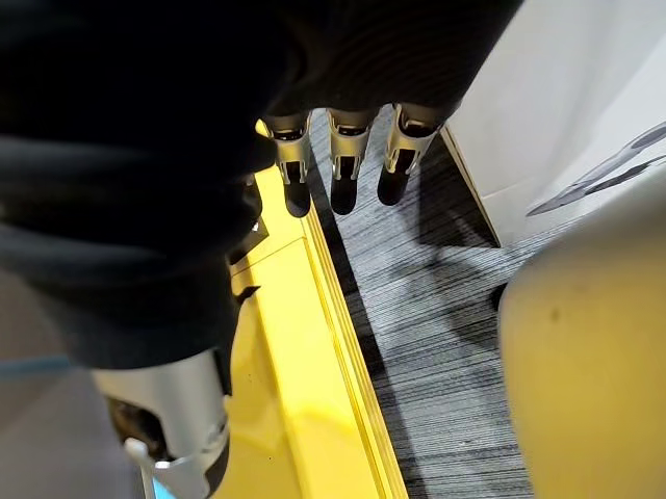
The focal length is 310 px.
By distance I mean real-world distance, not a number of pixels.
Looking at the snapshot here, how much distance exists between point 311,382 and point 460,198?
0.40 m

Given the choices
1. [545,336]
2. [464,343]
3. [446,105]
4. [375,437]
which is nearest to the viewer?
[446,105]

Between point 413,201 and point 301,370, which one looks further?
point 413,201

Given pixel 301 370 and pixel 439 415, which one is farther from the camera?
pixel 439 415

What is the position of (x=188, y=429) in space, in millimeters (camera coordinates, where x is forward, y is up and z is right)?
(74, -40, -32)

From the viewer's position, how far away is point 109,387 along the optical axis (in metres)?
0.07

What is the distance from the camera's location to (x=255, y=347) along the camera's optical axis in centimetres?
53.0

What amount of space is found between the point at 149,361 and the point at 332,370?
1.385 ft

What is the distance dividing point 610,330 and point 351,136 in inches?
4.31

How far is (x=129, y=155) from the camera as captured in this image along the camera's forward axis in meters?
0.04

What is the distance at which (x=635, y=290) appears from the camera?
0.08m

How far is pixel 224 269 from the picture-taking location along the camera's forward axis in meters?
0.07

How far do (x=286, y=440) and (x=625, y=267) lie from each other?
51.0cm

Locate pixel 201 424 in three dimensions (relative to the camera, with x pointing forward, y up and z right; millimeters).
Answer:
(76, -40, -30)

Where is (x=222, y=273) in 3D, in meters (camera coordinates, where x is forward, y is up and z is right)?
(0.068, -0.003, -0.022)

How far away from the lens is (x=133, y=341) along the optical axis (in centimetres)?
6.1

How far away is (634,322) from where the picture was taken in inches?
3.20

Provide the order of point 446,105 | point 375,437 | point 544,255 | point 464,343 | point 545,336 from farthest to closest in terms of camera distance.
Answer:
point 464,343 → point 375,437 → point 544,255 → point 545,336 → point 446,105

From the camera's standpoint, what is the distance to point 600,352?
3.51 inches

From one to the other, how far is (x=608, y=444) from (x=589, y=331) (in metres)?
0.03

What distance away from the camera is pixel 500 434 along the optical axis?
1.734 ft

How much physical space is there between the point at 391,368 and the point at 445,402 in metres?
0.11

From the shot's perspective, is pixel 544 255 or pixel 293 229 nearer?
pixel 544 255
